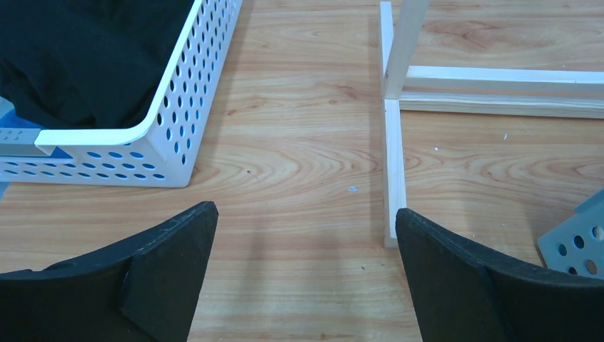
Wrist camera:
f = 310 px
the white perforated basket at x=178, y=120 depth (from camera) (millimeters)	223
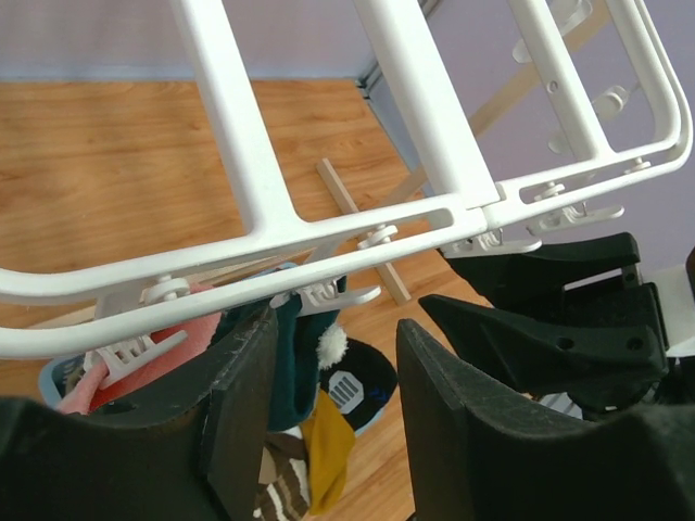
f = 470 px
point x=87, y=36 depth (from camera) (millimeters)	591
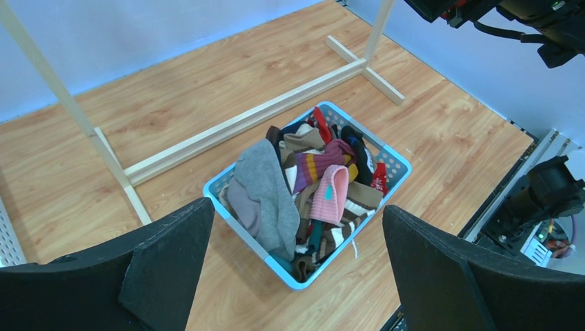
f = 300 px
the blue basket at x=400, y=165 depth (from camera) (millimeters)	523
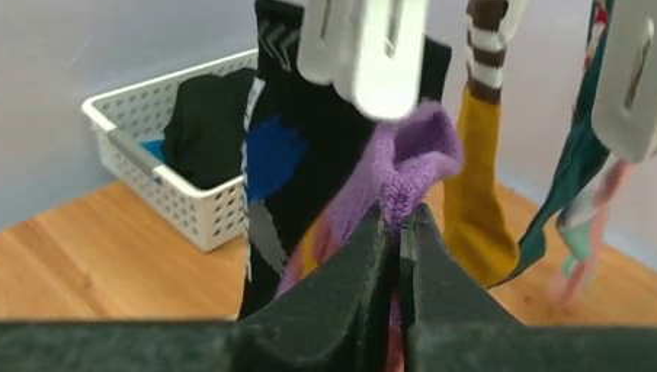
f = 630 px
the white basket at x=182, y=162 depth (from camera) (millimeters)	674
